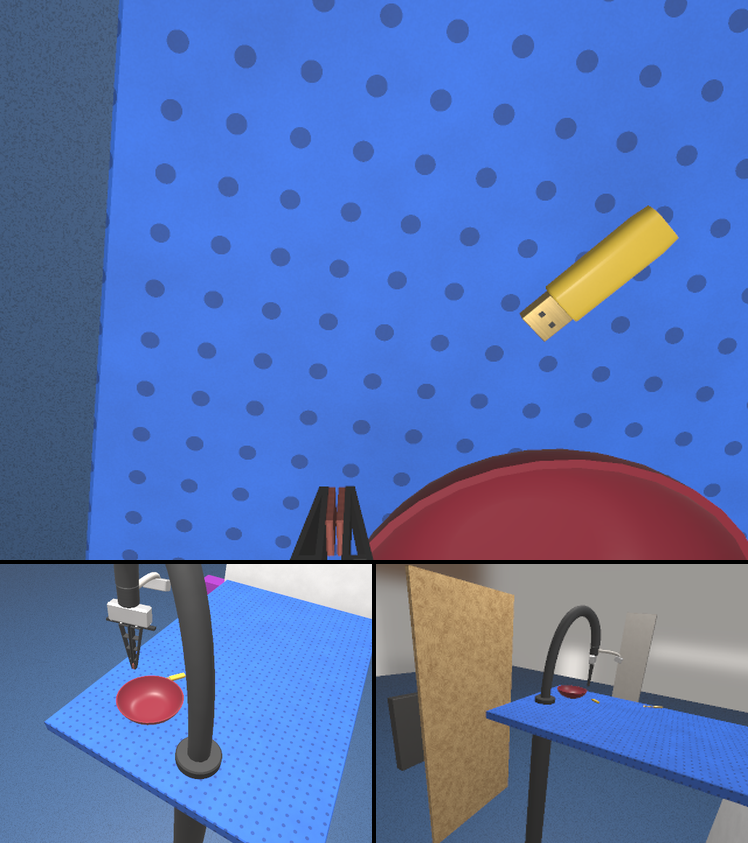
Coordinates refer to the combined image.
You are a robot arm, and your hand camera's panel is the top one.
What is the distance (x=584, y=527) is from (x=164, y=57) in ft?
0.724

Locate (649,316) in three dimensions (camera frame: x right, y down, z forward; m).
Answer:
(0.093, 0.013, 0.204)

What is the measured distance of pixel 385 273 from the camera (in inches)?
7.80

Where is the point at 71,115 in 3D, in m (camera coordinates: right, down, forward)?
(-0.516, -0.281, 1.021)

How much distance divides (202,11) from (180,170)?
1.84 inches

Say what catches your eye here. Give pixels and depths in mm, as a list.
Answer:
- USB stick [599, 272]: 188 mm

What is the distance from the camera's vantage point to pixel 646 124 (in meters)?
0.182

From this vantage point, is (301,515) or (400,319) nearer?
(400,319)

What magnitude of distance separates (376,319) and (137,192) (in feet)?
0.284

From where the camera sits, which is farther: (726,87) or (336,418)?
(336,418)

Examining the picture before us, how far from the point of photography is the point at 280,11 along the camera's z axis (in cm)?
17.0

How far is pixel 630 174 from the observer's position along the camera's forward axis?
18.7 centimetres

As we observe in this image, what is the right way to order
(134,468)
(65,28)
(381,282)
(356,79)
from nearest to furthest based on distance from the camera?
1. (356,79)
2. (381,282)
3. (134,468)
4. (65,28)

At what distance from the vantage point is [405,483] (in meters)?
0.228

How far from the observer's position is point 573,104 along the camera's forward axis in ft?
0.589

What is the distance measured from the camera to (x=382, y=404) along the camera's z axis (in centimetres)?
21.6

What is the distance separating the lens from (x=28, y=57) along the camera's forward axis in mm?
988

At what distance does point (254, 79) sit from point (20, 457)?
136.9 cm
